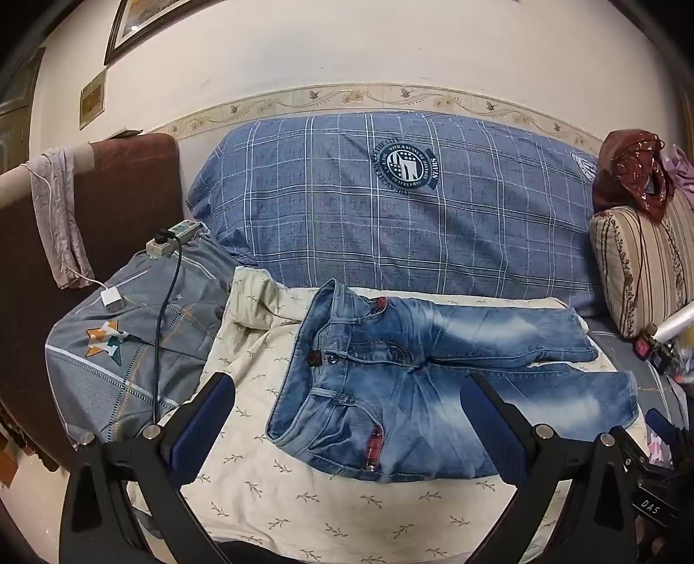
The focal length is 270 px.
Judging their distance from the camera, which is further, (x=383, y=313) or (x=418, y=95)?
(x=418, y=95)

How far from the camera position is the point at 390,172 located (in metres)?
0.547

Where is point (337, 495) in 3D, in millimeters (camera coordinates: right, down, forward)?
(-10, 222, 239)

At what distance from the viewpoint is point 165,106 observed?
701 mm

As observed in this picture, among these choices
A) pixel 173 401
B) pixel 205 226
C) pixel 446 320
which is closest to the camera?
pixel 173 401

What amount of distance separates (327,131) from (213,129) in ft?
1.816

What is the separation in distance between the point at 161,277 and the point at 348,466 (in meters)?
0.485

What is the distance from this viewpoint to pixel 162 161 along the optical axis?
0.716 metres

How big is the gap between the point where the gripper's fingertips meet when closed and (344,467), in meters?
0.202

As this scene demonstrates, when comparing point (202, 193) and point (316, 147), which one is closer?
point (316, 147)

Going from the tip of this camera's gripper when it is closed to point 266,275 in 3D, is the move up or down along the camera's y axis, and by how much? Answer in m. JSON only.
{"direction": "up", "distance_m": 0.081}

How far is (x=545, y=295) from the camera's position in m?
0.537

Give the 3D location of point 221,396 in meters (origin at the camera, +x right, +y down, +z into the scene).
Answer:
(-0.051, 0.040, 0.095)

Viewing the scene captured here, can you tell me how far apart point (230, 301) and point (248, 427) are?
0.784 feet

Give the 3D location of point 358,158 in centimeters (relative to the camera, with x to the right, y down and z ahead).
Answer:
(2.8, -32.1, 55.3)

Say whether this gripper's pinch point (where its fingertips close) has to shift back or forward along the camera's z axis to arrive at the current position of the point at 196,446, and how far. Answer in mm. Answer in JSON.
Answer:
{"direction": "back", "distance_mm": 60}

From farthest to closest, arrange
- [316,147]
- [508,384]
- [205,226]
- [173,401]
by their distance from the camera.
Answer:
[205,226], [316,147], [508,384], [173,401]

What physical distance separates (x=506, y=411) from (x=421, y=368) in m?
0.326

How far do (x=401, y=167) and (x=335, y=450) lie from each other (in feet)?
1.840

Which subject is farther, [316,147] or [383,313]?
[316,147]

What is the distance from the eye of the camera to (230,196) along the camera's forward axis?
591 mm

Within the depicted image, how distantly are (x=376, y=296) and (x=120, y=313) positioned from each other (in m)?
0.517

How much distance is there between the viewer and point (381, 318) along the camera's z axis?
0.484 m

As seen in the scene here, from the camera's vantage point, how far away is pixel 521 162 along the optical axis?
501 millimetres

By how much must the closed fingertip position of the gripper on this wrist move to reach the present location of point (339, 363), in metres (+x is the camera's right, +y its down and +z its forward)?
(-0.010, 0.067, 0.277)

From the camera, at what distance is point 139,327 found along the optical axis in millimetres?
337

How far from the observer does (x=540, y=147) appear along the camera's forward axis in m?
0.489
